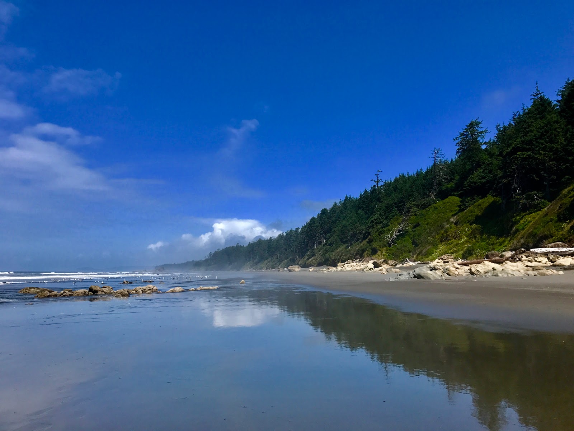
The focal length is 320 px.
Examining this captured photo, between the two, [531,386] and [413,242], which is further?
[413,242]

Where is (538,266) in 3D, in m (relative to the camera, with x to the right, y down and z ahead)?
(14.13, 2.87, 17.92)

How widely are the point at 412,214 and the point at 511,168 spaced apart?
92.2 ft

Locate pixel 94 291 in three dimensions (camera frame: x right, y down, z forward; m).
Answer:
(-14.59, 5.71, 24.16)

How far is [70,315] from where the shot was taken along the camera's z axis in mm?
13852

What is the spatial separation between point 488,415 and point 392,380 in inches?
61.1

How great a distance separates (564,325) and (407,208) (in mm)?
59352

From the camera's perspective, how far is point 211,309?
47.4 feet

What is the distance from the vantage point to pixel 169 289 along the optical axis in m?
28.1

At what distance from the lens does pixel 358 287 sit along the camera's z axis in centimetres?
2255

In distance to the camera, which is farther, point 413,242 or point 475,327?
point 413,242

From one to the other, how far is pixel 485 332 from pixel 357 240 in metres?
72.6

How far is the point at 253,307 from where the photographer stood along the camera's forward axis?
584 inches

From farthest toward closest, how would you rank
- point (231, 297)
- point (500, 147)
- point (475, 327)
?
1. point (500, 147)
2. point (231, 297)
3. point (475, 327)

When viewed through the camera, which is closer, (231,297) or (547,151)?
(231,297)

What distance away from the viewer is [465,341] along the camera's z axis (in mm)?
7148

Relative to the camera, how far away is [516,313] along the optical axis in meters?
9.70

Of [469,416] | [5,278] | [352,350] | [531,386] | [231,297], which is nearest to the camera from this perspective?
[469,416]

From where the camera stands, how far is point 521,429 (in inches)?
137

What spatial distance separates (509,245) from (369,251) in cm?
3505

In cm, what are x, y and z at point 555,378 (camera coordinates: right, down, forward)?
(407, 246, 484)

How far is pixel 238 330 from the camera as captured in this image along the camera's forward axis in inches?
383

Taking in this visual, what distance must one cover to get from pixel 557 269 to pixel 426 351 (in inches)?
621
